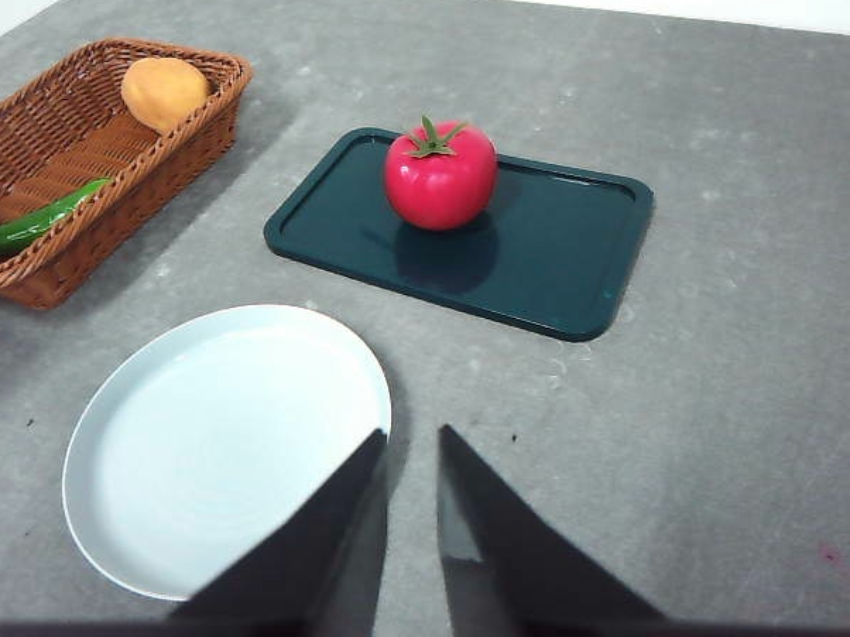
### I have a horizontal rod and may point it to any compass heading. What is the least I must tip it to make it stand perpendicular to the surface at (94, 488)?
55°

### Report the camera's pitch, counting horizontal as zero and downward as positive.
50°

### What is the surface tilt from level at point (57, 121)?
71°

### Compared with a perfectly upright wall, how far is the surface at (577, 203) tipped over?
89°

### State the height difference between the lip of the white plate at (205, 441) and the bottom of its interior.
1.4 cm

